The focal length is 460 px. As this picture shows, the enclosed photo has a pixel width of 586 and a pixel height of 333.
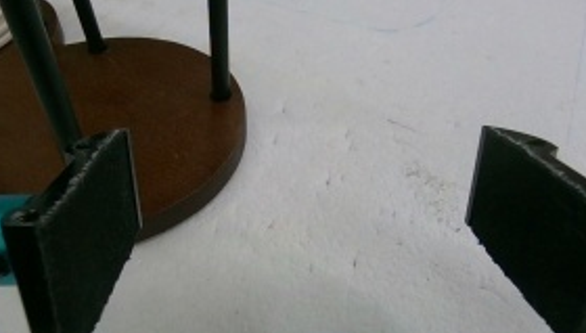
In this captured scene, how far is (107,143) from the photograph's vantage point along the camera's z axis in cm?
8.6

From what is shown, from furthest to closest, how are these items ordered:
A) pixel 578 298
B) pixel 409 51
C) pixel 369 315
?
pixel 409 51 > pixel 369 315 > pixel 578 298

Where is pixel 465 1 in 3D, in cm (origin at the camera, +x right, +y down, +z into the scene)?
(9.7, -9.3, 26.3)

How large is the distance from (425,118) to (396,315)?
0.09 metres

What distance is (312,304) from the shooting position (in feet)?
0.43

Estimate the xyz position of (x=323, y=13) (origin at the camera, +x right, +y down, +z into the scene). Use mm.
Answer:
(16, -81, 246)

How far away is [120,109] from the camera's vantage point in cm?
16.5

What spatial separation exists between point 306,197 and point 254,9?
0.13m

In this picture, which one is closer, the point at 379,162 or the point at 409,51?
the point at 379,162

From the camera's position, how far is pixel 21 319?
12.1 centimetres

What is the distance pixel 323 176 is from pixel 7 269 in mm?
111

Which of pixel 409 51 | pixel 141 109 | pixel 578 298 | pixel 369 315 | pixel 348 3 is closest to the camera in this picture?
pixel 578 298

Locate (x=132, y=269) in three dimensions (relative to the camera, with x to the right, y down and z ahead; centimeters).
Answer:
(-4.8, 3.1, 13.4)

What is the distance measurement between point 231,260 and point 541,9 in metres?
0.23

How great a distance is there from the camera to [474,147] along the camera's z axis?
0.590 feet

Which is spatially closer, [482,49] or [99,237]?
[99,237]

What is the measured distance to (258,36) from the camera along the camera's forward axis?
22.6cm

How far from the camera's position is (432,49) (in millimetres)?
227

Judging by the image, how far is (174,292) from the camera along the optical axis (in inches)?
5.10

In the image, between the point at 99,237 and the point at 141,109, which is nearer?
the point at 99,237

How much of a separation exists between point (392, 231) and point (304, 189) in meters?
0.03

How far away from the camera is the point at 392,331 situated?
0.13 meters

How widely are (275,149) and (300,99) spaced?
0.107 ft
